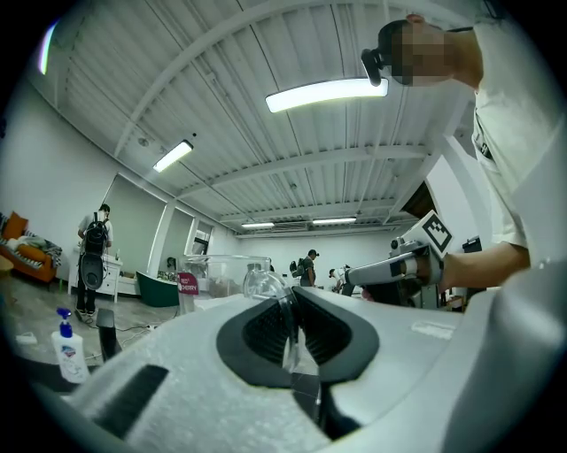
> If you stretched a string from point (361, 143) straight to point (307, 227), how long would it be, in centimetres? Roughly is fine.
Somewhere around 324 cm.
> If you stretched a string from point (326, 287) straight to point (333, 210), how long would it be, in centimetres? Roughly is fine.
Somewhere around 266 cm.
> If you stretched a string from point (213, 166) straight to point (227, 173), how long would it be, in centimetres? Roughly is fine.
Somewhere around 32 cm.
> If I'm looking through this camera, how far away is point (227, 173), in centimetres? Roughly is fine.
It's about 258 cm away.
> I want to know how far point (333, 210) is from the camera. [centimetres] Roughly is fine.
The depth is 344 cm.
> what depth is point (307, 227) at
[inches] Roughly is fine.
I'd estimate 183 in.
